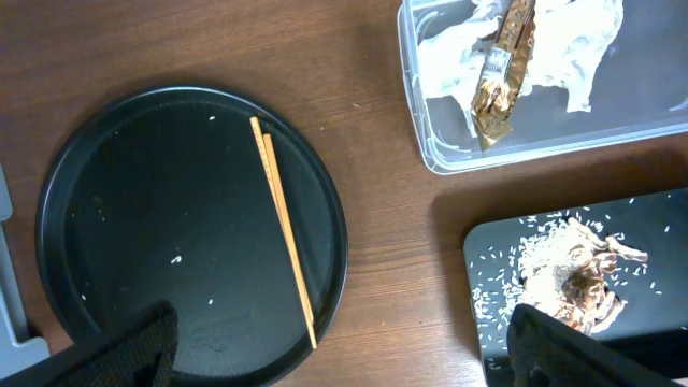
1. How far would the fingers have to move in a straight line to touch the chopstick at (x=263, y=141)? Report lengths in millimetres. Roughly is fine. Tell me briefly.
Estimated at 318 mm.
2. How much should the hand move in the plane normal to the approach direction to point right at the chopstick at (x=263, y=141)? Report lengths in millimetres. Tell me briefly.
Go 88 mm to the left and 38 mm down.
